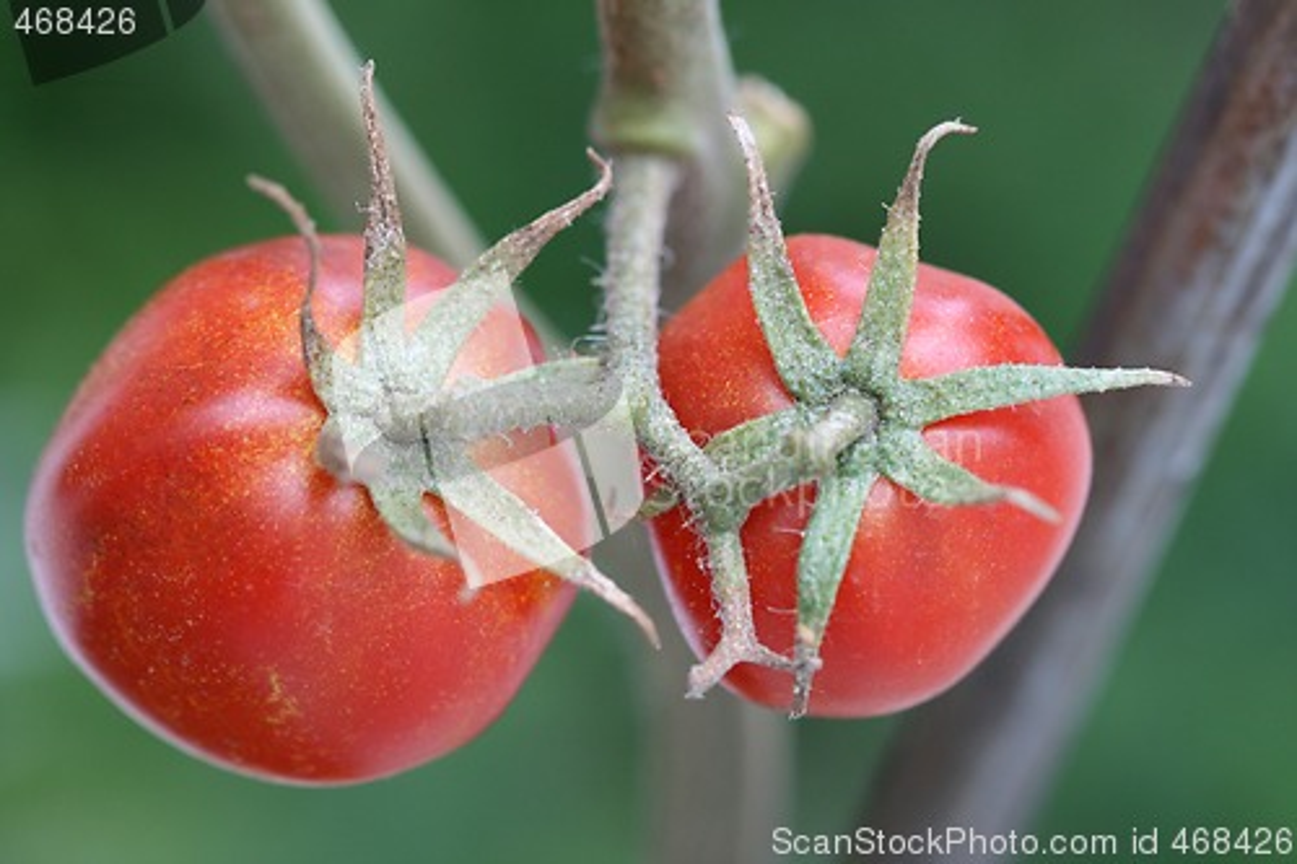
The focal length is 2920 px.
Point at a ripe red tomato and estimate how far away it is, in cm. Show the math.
Pixel: (271, 538)
Edge pixels: (120, 336), (426, 756)
Size in the image = √((426 − 120)² + (756 − 336)²) = 520 px
True size ≈ 3.6 cm
Distance = focal length × true size / size in the image = 2920 × 3.6 / 520 = 20.2 cm
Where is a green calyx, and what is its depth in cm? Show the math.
Pixel: (859, 408)
Edge pixels: (792, 709), (942, 123)
Size in the image = √((942 − 792)² + (709 − 123)²) = 605 px
True size ≈ 4.0 cm
Distance = focal length × true size / size in the image = 2920 × 4.0 / 605 = 19.3 cm
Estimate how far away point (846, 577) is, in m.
0.20
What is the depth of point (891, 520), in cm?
19.5
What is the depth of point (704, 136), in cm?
24.0
